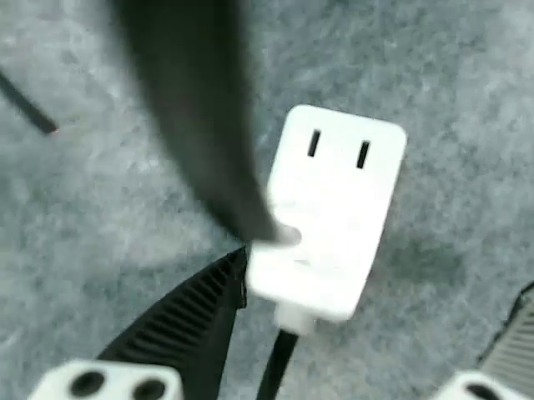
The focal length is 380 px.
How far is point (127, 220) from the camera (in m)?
0.120
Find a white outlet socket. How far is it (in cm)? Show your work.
Pixel: (338, 212)
Edge pixels: (297, 306), (350, 114)
Span in the image = √((350 - 297)² + (306 - 114)²) = 199 px
Real span ≈ 5.3 cm
Distance = focal length × real span / span in the image = 380 × 5.3 / 199 = 10.1 cm
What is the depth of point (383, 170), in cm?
9.6
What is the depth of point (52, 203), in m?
0.120
